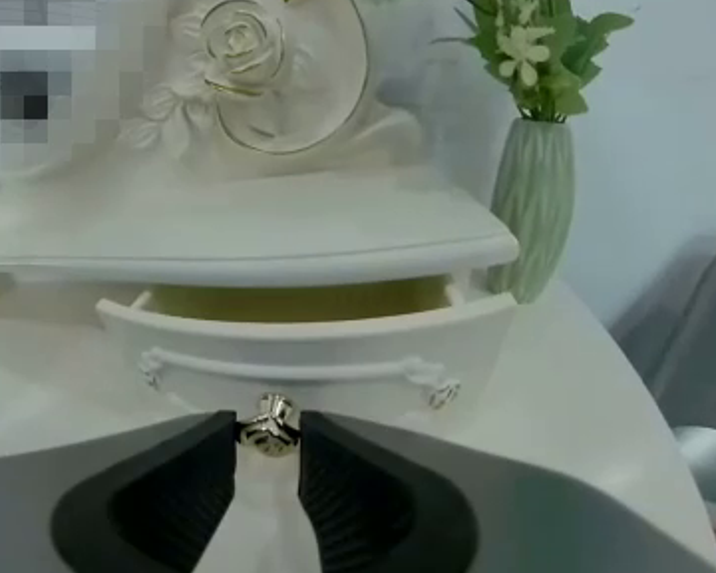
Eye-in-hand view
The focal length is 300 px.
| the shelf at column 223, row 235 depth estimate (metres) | 0.127 |
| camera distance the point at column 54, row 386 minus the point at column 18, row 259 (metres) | 0.030 |
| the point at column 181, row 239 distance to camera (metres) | 0.125 |
